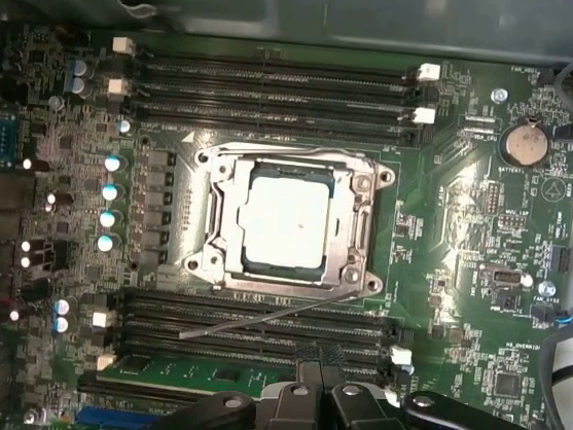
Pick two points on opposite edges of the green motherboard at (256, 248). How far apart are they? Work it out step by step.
True size ≈ 28.9 cm
Edges: (22, 237), (568, 264)
Size in pixels = √((568 − 22)² + (264 − 237)²) = 547 px
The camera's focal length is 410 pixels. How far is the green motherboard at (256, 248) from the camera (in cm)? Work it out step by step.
Depth = focal length × true size / size in pixels = 410 × 28.9 / 547 = 21.7 cm
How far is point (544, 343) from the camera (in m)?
0.20
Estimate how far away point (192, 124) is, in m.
0.21
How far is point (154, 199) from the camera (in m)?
0.21
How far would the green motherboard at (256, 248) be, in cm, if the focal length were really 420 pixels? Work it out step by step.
Depth = focal length × true size / size in pixels = 420 × 28.9 / 547 = 22.2 cm
